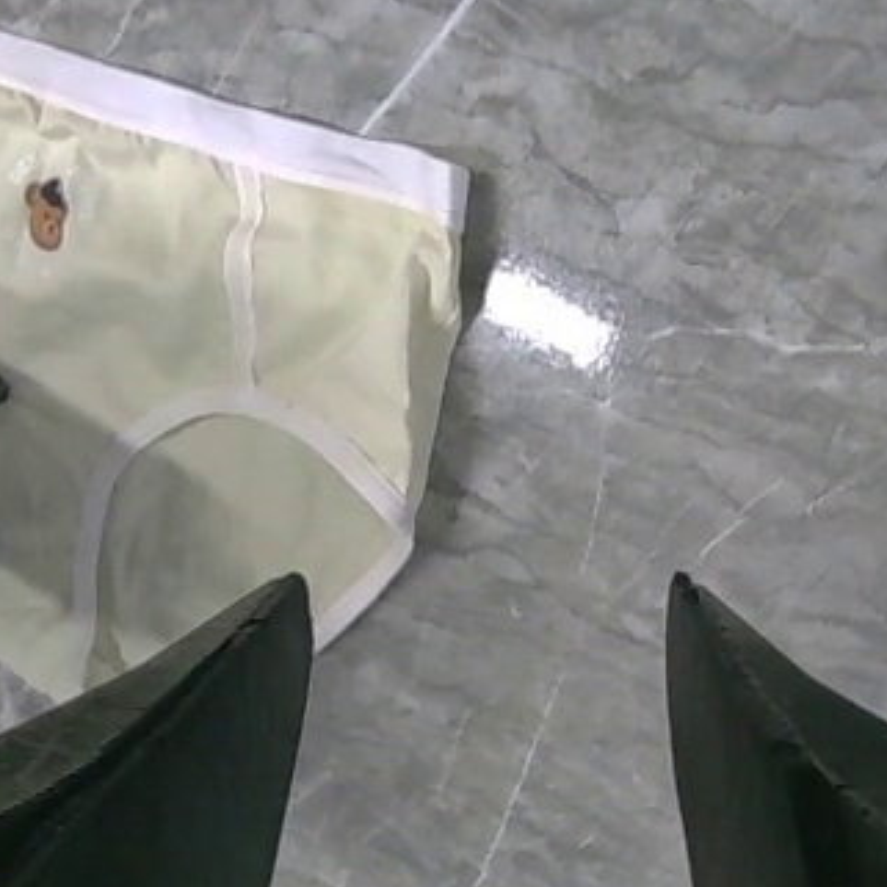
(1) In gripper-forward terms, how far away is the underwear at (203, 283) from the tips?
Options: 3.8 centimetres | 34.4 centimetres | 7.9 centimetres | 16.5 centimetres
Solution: 16.5 centimetres
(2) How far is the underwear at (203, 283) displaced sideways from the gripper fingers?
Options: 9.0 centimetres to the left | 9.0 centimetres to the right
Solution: 9.0 centimetres to the left
